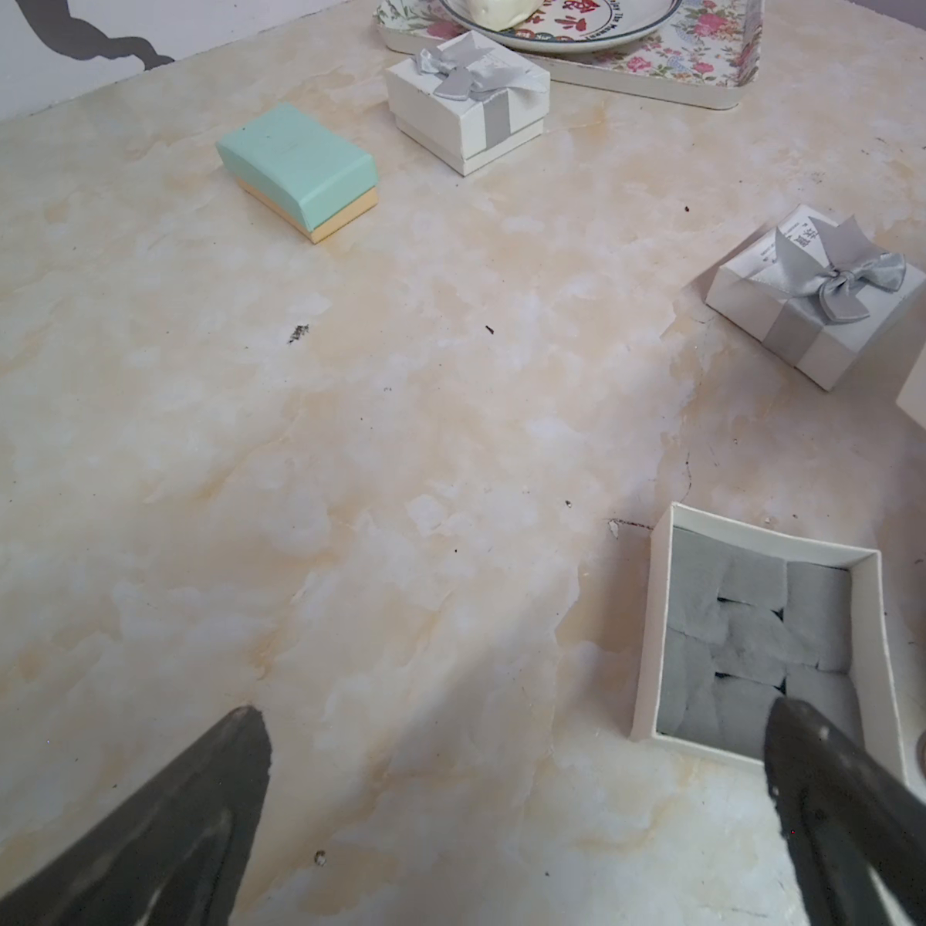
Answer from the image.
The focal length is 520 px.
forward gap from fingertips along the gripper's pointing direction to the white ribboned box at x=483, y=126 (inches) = 12
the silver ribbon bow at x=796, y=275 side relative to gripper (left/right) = right
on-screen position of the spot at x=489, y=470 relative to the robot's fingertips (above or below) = above
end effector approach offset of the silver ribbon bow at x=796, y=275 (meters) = 0.19
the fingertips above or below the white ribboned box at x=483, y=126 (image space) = below
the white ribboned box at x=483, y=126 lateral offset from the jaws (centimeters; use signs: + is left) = 2
